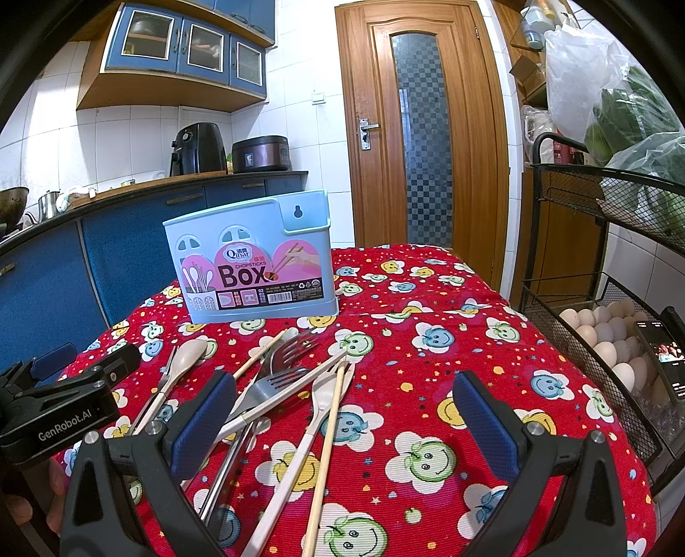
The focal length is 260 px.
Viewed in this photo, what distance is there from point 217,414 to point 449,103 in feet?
5.004

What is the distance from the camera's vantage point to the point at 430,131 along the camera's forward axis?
111.9 centimetres

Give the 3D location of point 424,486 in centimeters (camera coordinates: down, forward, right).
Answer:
(9.8, 10.6, 4.2)

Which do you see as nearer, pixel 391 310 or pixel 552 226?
pixel 391 310

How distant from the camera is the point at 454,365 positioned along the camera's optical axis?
0.188 metres

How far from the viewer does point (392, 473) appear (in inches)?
4.61

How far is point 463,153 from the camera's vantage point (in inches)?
43.90

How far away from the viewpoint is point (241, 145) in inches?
44.10

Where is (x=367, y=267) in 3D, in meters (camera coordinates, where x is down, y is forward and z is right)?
(-0.050, 0.435, 0.041)

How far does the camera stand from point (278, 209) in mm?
242

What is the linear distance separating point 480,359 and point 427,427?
81 mm

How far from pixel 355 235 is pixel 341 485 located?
4.718 ft

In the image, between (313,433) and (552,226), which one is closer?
(313,433)

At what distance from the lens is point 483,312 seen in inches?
9.66

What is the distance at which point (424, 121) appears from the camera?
1.101 meters

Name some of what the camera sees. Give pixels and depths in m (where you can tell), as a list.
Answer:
- wooden chopstick (327, 445): 0.136 m
- beige fork (319, 394): 0.175 m
- black wire rack (600, 308)
- phone (661, 355)

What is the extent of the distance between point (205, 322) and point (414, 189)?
128.5 cm

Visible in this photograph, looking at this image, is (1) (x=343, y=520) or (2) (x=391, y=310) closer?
(1) (x=343, y=520)
